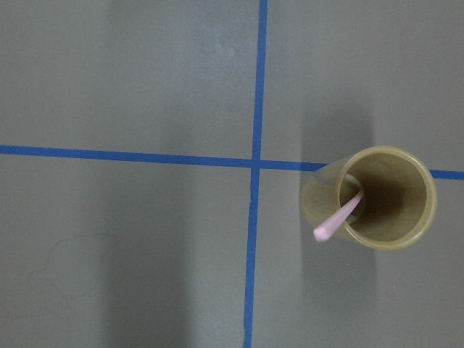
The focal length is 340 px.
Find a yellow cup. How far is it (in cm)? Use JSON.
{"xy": [380, 198], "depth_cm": 35.4}
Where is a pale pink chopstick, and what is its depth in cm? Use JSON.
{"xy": [338, 218], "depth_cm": 22.8}
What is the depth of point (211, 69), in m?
0.402
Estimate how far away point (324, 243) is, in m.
0.387
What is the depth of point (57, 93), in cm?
39.4
